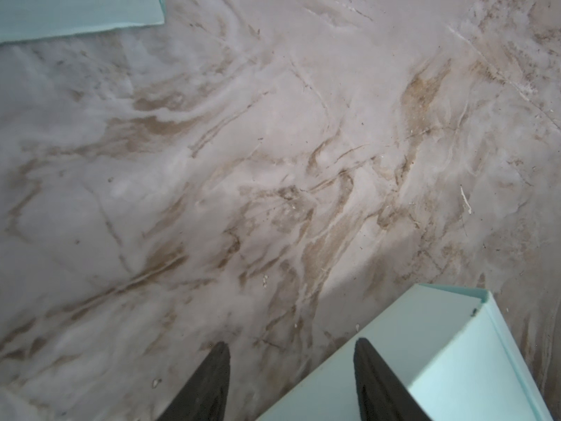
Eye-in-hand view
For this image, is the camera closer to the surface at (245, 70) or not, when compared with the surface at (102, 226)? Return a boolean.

false

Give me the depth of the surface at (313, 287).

128 millimeters

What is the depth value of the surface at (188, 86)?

127 millimeters

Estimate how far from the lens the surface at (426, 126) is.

157 millimeters

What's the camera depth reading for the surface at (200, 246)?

119 millimeters

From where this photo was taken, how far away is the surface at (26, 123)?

111 millimeters

